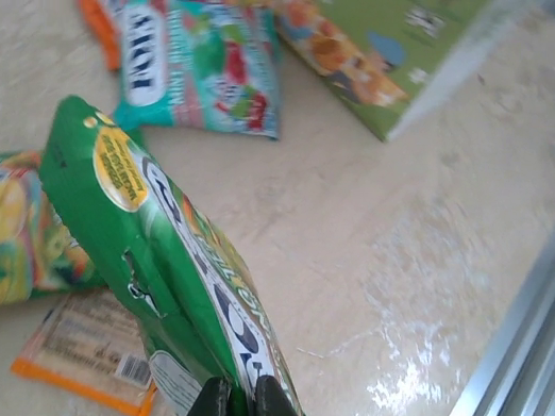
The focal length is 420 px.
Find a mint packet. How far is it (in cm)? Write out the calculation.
Location: (199, 64)
Endpoints: (120, 70), (275, 70)
Apparent size = 275 − 120 = 155 px
Actual size ≈ 14.0 cm
Distance from the camera = focal length × actual size ÷ apparent size = 420 × 14.0 ÷ 155 = 37.9 cm
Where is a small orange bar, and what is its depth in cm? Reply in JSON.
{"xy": [86, 352], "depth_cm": 28.4}
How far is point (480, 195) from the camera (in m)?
0.412
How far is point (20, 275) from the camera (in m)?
0.275
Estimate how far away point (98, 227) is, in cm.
8.3
